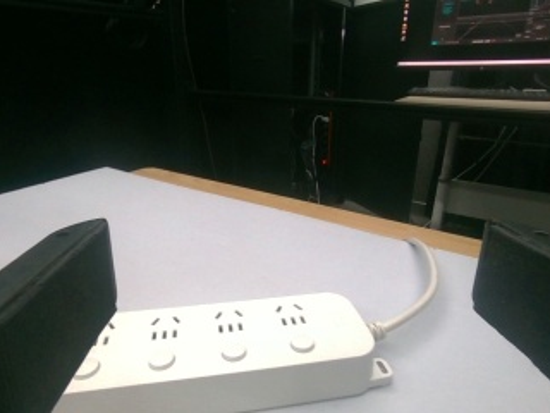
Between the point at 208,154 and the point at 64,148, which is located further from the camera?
the point at 208,154

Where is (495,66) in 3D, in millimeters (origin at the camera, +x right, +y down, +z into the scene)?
(837, -533, 1465)

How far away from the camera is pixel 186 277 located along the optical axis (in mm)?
358

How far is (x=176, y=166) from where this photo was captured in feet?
4.873

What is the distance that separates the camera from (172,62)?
132.1cm

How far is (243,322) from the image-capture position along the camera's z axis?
25.1 cm

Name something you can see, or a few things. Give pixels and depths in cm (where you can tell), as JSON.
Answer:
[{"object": "cable", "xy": [432, 284]}, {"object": "strip", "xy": [232, 343], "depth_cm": 22.9}, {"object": "lit monitor", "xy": [490, 26], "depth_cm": 143.4}]

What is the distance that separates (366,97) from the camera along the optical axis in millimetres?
2129

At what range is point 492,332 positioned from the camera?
0.298 metres

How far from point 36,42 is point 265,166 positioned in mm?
1057

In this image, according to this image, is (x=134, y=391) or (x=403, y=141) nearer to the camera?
(x=134, y=391)

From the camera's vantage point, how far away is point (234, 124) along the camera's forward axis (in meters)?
1.663

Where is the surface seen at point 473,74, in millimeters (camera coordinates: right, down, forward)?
(853, -568, 1657)

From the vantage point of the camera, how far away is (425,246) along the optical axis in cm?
40.2

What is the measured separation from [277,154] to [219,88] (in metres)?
0.399

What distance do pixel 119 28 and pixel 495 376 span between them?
1246mm

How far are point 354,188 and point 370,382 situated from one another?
2142 millimetres
